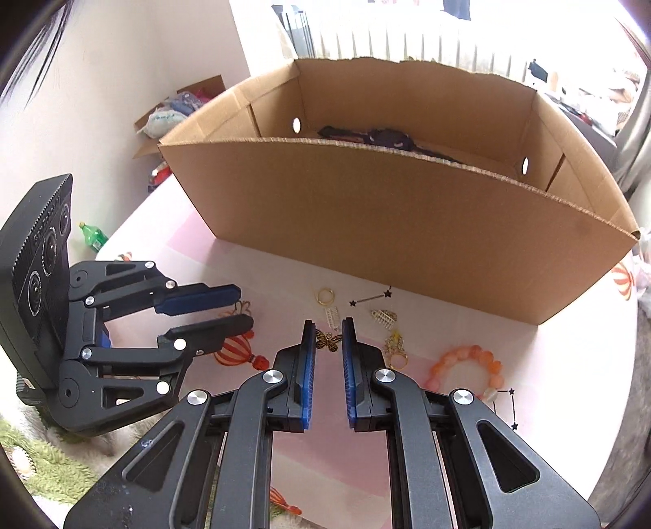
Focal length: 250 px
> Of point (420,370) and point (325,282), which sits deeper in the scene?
point (325,282)
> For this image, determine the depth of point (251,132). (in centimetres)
22.1
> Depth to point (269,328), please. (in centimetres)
19.0
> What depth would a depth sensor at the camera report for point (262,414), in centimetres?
5.9
